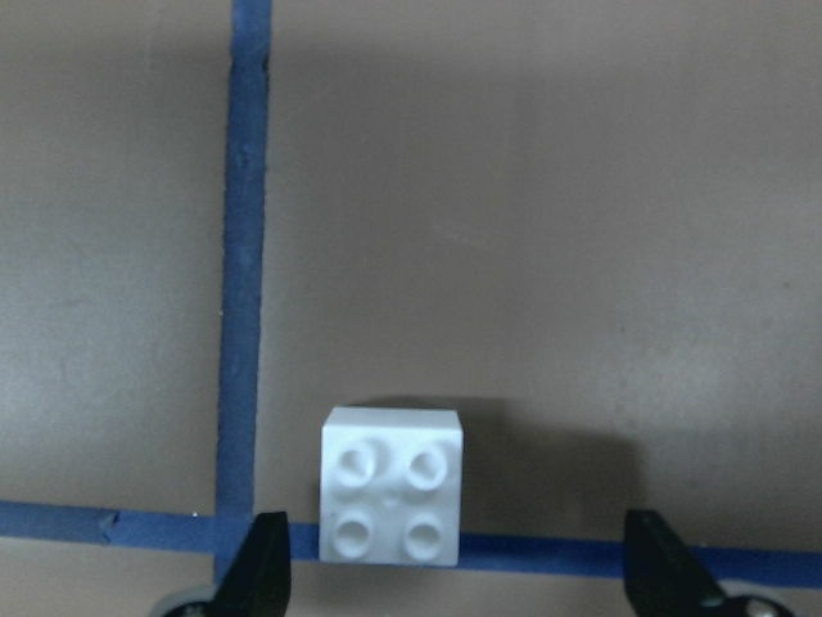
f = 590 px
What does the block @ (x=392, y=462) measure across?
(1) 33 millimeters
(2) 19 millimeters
1

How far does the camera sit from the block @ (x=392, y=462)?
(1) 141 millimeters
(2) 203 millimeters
1

